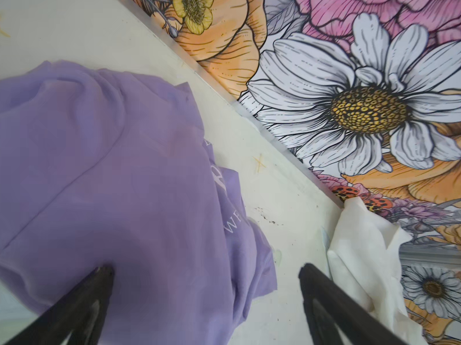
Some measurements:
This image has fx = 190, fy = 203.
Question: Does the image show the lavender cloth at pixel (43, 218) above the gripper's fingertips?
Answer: yes

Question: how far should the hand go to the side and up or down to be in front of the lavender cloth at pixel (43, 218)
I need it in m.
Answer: left by 0.08 meters, then up by 0.02 meters

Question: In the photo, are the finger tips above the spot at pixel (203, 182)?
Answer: no

